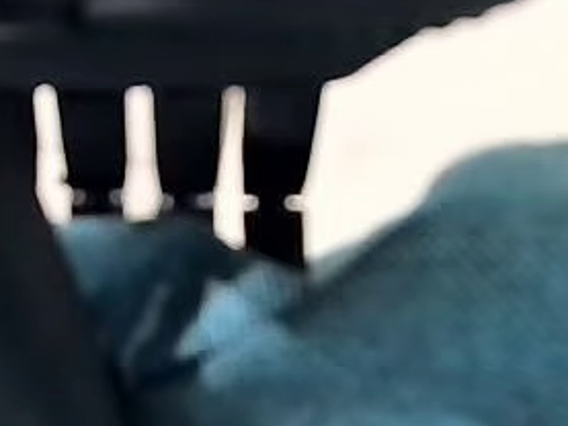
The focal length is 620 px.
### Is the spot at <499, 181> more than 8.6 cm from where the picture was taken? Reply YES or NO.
YES

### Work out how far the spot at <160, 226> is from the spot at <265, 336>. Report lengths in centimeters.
Best guess: 2.8 cm.

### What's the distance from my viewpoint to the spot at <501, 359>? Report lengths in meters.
0.120 m from the camera.

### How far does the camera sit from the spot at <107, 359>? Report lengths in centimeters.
Roughly 10.2 cm.

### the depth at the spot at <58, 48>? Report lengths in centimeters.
Looks like 6.3 cm.

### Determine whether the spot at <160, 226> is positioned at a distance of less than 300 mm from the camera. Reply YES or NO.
YES

